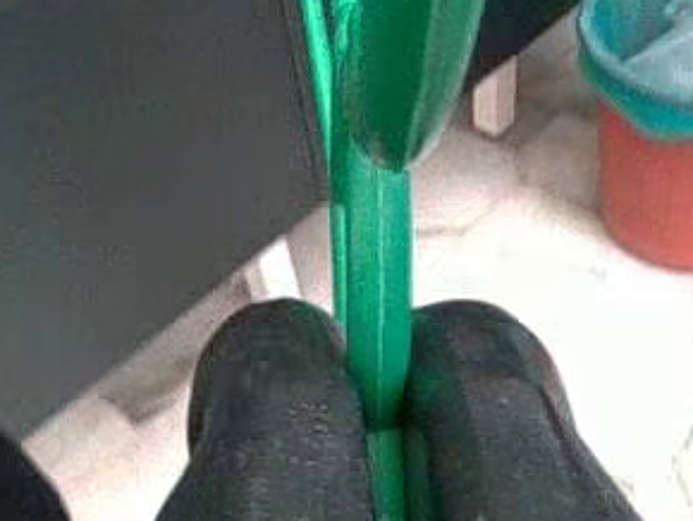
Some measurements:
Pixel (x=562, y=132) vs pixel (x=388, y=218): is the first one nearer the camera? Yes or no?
No.

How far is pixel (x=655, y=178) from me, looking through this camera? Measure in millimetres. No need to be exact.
929

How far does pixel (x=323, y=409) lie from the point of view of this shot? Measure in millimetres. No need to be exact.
74

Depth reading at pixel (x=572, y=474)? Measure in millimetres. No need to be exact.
68

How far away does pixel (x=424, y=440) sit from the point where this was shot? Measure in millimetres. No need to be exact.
75

